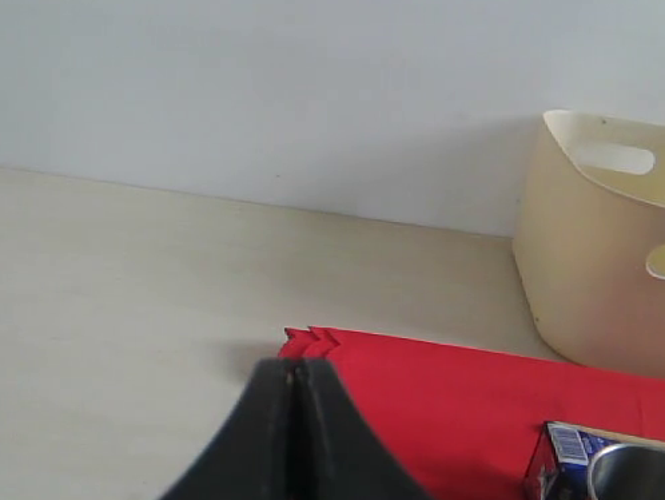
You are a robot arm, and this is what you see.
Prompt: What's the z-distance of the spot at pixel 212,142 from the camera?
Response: 670 millimeters.

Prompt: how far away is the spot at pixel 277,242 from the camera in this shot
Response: 632 millimeters.

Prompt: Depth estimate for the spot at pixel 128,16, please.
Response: 611 millimeters.

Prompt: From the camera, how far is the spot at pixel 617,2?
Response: 605 millimeters.

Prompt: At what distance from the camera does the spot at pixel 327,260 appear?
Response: 614 millimeters.

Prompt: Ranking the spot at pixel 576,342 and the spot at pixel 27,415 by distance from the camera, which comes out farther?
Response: The spot at pixel 576,342.

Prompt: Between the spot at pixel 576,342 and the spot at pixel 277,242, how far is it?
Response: 275 millimeters.

